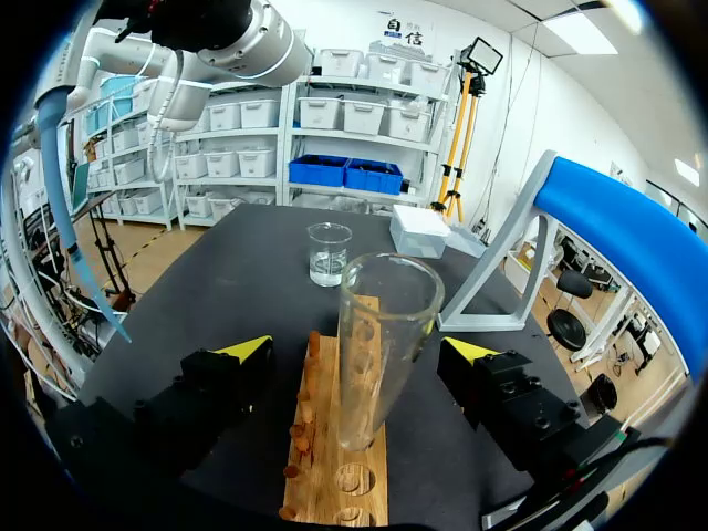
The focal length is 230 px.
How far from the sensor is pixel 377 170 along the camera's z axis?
1911 mm

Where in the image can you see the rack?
(331, 465)

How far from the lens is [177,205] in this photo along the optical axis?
5.842ft

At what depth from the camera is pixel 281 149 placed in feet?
5.11

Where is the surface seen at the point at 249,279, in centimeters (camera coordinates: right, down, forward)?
(-17.8, 3.4, 35.1)

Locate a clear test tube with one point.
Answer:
(376, 343)

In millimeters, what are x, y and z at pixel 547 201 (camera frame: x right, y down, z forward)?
(199, -60, 182)

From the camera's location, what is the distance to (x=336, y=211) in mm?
641

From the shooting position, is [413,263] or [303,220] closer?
[413,263]

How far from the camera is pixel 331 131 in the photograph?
146.6 cm

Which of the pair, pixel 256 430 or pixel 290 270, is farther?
pixel 290 270

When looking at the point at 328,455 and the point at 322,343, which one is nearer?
the point at 328,455

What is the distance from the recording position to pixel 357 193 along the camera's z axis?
5.519ft

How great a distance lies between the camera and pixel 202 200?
1791 millimetres

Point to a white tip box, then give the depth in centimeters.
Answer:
(418, 230), 44.8 centimeters

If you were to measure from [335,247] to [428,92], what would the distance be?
1609 millimetres

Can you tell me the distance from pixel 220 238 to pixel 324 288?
0.28 m

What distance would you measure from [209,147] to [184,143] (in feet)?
1.20

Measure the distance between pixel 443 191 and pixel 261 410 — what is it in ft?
5.58

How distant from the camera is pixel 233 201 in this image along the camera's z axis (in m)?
1.74
